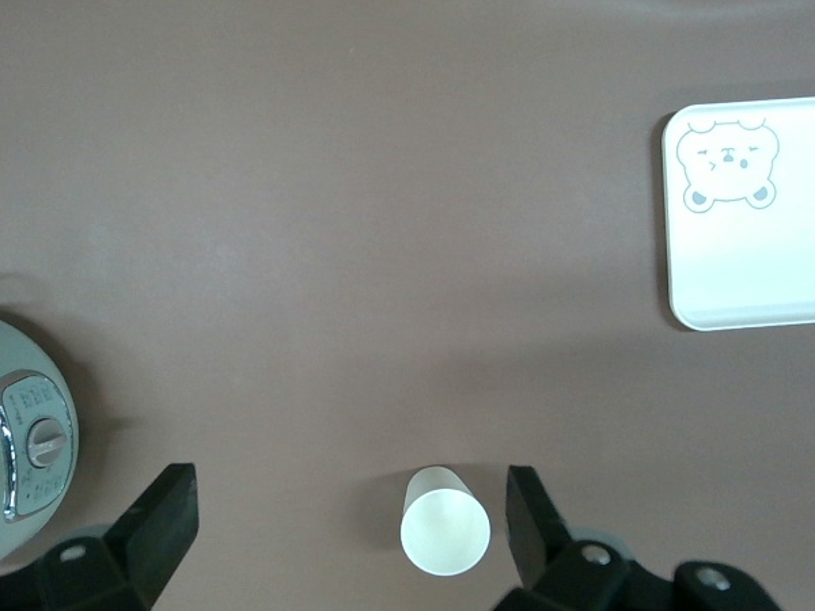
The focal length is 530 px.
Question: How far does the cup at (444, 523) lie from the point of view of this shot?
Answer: 17.3 inches

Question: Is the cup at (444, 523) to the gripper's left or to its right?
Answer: Right

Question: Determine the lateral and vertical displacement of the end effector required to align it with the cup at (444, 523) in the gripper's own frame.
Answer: Right by 2.4 inches, down by 6.0 inches

